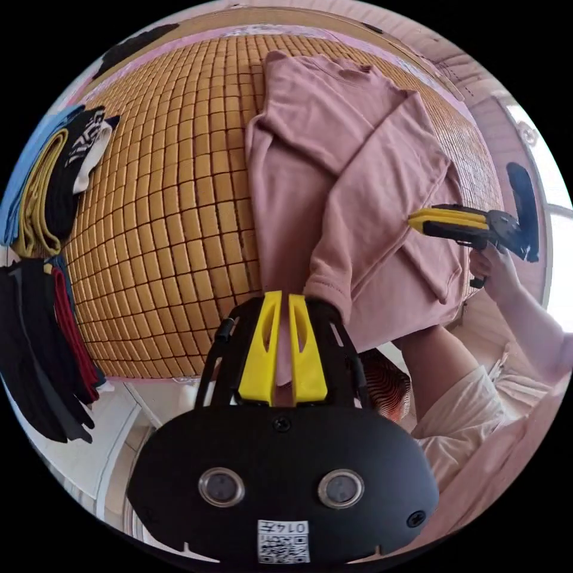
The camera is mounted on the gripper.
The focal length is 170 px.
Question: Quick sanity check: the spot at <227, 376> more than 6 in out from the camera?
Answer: No.

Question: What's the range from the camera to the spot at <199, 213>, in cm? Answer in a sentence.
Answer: The estimated depth of the spot at <199, 213> from the camera is 18.3 cm.

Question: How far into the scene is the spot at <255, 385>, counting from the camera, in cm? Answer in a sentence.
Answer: Measured from the camera, the spot at <255, 385> is 6.3 cm away.

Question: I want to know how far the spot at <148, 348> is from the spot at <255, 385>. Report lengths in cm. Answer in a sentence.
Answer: The vector from the spot at <148, 348> to the spot at <255, 385> has a length of 26.0 cm.

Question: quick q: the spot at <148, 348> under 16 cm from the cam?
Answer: No.

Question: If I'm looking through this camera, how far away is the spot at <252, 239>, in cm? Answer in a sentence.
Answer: The spot at <252, 239> is at a depth of 20.5 cm.

